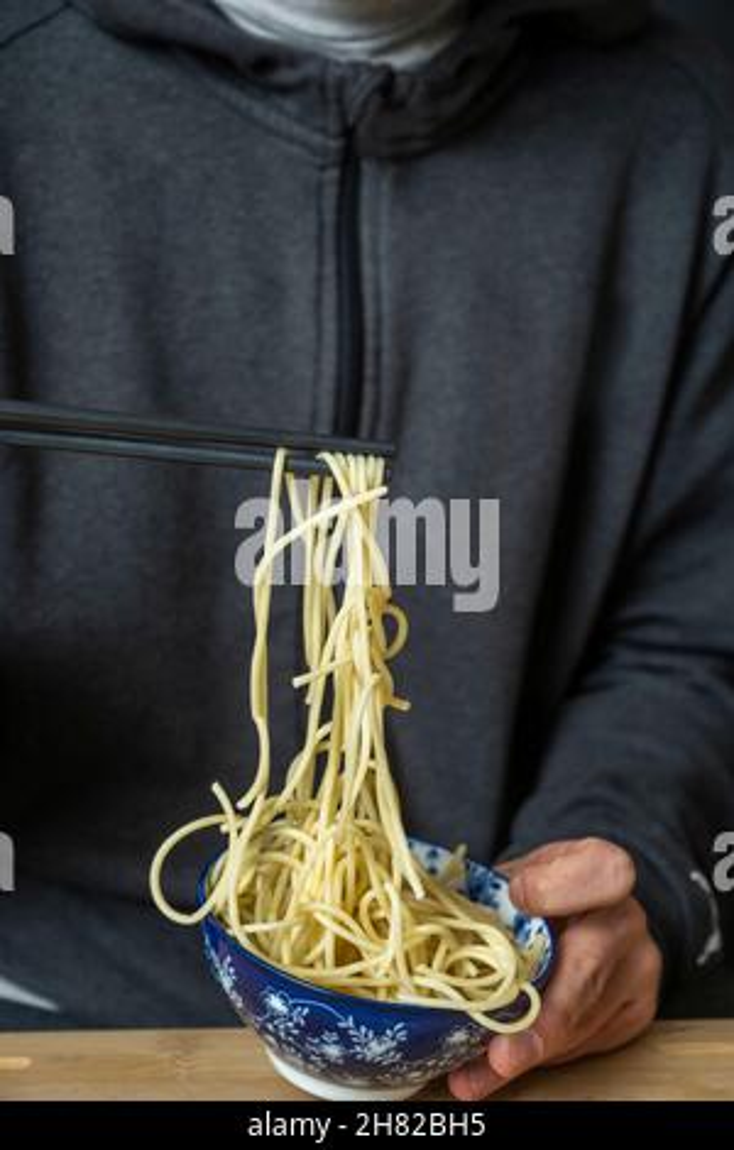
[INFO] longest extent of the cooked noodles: 20.2 centimeters
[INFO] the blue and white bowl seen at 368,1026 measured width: 10.3 centimeters
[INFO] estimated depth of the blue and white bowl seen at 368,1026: 68.0 centimeters
